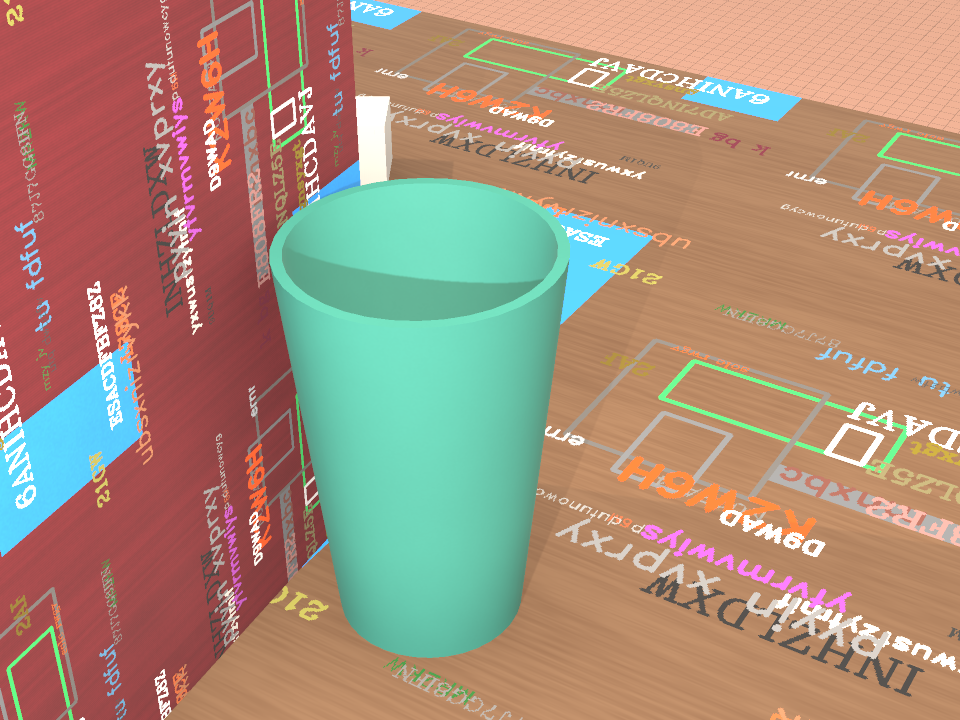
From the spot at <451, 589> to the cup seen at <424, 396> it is three inches.
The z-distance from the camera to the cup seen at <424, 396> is fourteen inches.
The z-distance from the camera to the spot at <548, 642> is seventeen inches.
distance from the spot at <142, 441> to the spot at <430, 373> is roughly three inches
